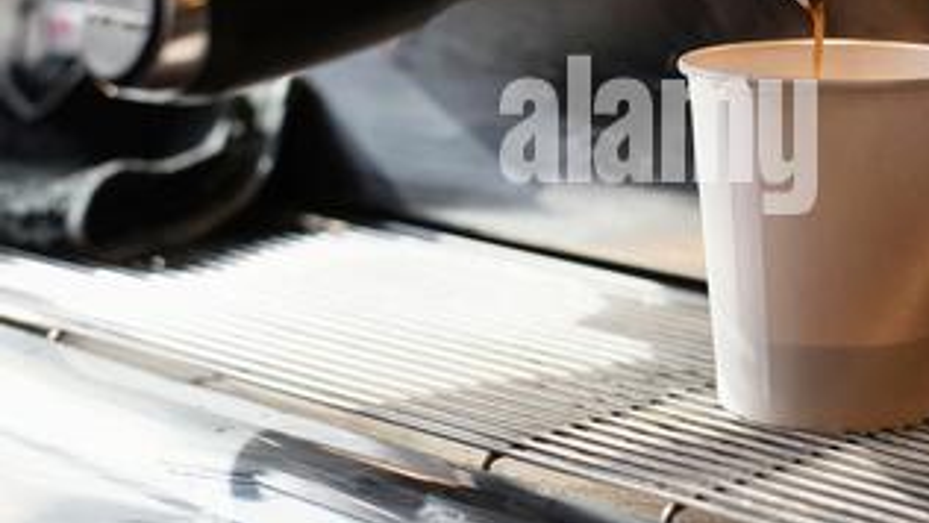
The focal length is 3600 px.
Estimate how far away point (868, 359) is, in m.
0.89
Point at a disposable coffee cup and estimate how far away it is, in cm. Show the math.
Location: (833, 224)
Opposite edges: (830, 430), (839, 42)
Span in pixels = √((839 − 830)² + (430 − 42)²) = 388 px
Physical span ≈ 9.5 cm
Depth = focal length × physical span / span in pixels = 3600 × 9.5 / 388 = 88.1 cm
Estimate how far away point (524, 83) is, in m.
1.08
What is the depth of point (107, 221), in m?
1.08
